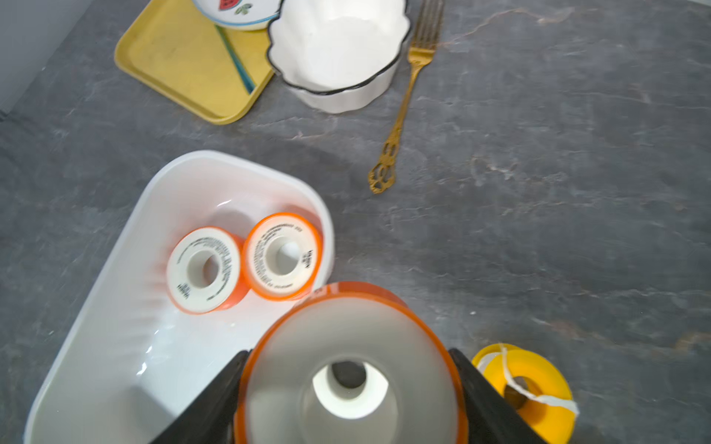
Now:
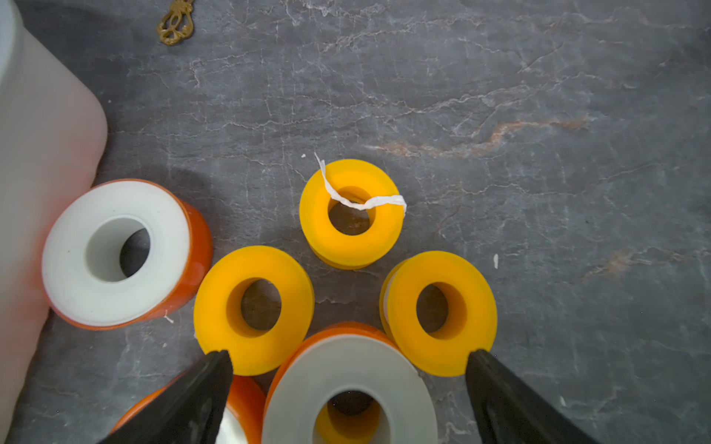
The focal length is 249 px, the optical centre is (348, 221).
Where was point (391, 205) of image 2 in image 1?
[564, 409]
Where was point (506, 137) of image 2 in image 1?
[695, 347]
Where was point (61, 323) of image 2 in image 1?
hidden
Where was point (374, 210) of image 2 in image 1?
[546, 406]
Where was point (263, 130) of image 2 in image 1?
[440, 281]
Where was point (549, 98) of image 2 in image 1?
out of view
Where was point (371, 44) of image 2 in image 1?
[549, 215]
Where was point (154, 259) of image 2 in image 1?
[369, 392]
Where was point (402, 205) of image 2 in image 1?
[574, 411]
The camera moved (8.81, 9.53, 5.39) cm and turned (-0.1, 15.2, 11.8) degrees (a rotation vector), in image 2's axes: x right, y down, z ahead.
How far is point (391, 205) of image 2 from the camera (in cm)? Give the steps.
Match in image 1: (564, 409)
Lens distortion: small, but non-square pixels can throw off triangulation
Estimated depth ≈ 14.1 cm
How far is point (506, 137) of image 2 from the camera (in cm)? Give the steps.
Match in image 1: (695, 347)
Lens distortion: small, but non-square pixels can throw off triangulation
Estimated depth ≈ 18.4 cm
